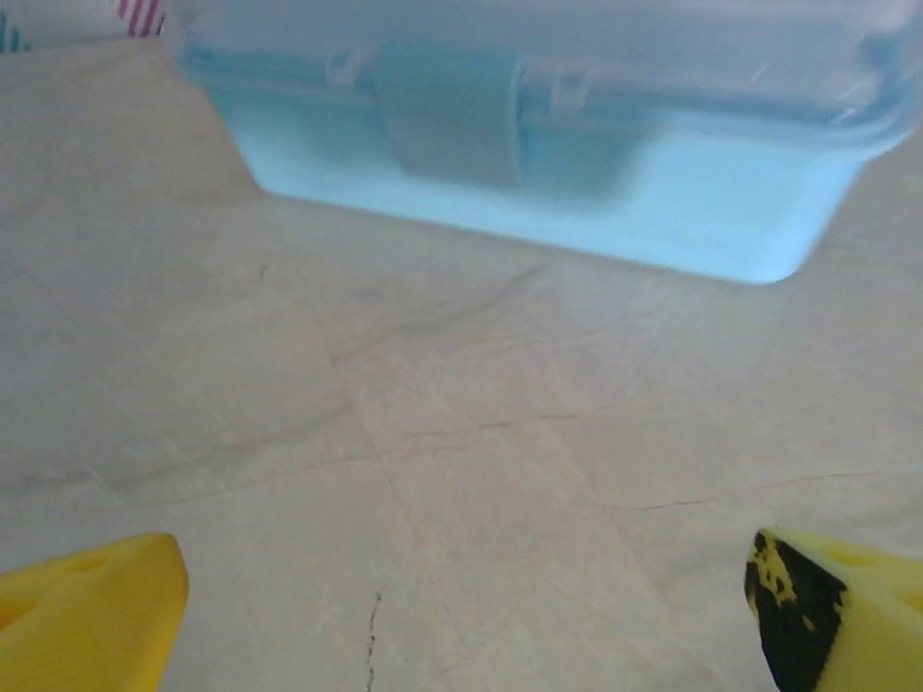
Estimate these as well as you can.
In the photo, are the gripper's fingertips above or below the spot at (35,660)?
above
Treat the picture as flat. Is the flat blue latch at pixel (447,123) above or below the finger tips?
above
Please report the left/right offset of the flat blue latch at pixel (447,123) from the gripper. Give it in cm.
left 0.5
